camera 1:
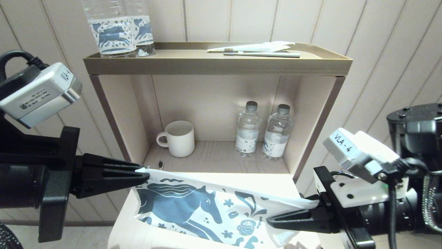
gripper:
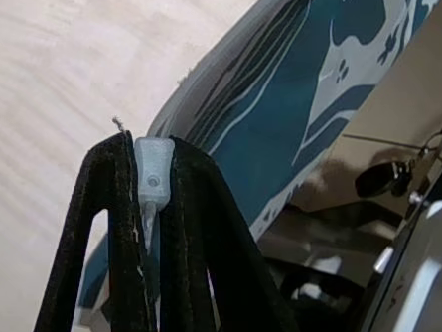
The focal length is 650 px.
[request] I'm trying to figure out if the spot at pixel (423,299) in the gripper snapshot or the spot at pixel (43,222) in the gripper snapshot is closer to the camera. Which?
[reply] the spot at pixel (43,222) in the gripper snapshot
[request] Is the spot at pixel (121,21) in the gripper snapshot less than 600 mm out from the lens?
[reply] yes
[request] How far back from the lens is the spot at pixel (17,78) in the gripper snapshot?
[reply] around 384 mm
